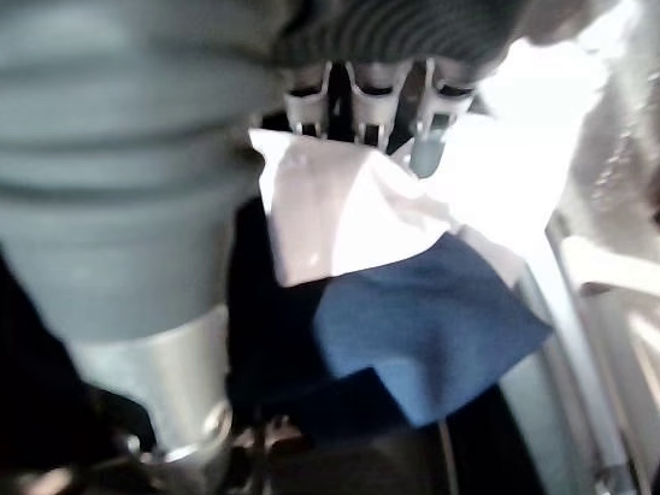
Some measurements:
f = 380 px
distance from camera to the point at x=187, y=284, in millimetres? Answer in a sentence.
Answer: In this image, the depth of the point at x=187, y=284 is roughly 65 mm.
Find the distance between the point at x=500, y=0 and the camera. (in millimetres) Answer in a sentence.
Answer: The camera is separated from the point at x=500, y=0 by 65 mm.
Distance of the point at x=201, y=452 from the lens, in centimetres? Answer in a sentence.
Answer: The point at x=201, y=452 has a depth from the camera of 7.9 cm.
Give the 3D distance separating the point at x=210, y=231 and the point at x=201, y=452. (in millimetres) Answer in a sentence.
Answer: In the real scene, the point at x=210, y=231 and the point at x=201, y=452 are separated by 51 mm, point to point.
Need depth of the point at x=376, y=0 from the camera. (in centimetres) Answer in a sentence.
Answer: The distance from the camera to the point at x=376, y=0 is 6.1 cm.
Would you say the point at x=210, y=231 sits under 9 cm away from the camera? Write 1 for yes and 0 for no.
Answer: 1
